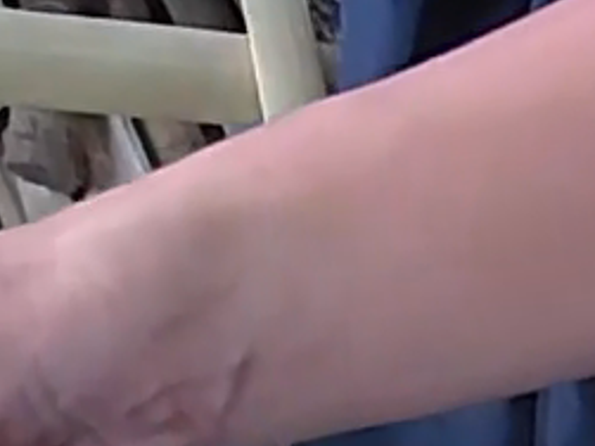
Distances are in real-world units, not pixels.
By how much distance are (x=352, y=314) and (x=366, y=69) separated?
174mm

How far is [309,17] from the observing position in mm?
418

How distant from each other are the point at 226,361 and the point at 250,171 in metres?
0.032

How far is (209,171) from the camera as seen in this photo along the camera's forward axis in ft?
0.788

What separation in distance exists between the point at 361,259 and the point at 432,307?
0.017 meters

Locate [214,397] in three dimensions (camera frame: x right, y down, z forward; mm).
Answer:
(-14, 29, 243)

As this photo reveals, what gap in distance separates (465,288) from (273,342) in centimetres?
3.5

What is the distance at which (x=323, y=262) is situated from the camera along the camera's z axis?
0.237 metres

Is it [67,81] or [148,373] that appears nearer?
[148,373]

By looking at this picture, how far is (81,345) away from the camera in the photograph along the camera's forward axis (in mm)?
226

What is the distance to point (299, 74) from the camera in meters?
0.406

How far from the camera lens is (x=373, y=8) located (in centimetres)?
40.9

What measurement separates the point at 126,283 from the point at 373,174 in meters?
0.045

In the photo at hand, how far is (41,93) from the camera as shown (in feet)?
1.244

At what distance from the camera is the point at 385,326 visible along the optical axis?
245mm

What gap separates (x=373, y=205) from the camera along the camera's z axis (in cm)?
23.8

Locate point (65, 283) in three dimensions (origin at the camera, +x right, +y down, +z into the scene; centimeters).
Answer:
(-3.7, 1.0, 22.7)

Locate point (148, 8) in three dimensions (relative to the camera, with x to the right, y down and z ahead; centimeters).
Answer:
(-5.1, -7.3, 47.8)

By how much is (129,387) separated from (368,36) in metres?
0.199
